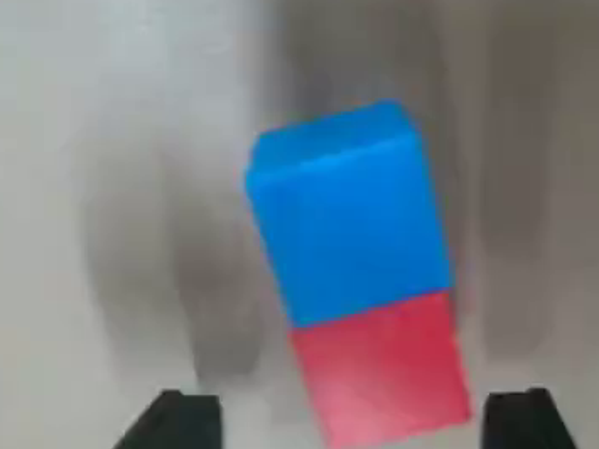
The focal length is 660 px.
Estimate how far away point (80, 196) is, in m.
0.16
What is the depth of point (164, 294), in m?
0.17
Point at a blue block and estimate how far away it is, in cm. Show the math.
Location: (343, 213)
Edge pixels: (264, 236), (432, 190)
Span in the image = √((432 − 264)² + (236 − 190)²) = 174 px
Physical span ≈ 3.4 cm
Depth = focal length × physical span ÷ span in the image = 660 × 3.4 ÷ 174 = 12.9 cm
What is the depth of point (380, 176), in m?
0.13
